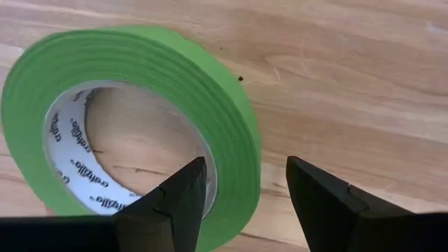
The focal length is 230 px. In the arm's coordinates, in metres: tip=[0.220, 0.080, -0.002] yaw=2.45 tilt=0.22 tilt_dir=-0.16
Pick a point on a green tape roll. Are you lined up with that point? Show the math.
Green tape roll: at (126, 111)
Going straight down, the gripper lands at: (249, 164)
Offset right in the picture ≈ -0.072 m
Offset up in the picture ≈ 0.016 m
Picture right, in the arm's axes = (cos(yaw), sin(yaw)) = (cos(2.45), sin(2.45)) = (-0.770, 0.638)
Picture up, in the arm's axes = (-sin(yaw), cos(yaw)) = (-0.638, -0.770)
Move = offset right × picture right + offset up × picture up = -0.072 × (-0.770, 0.638) + 0.016 × (-0.638, -0.770) = (0.045, -0.058) m
Goal = tip + move = (0.220, 0.080) + (0.045, -0.058) = (0.265, 0.022) m
Distance to move = √(0.045² + (-0.058)²) = 0.073 m
Lined up (within 0.02 m)? 0.073 ≥ 0.02, so no
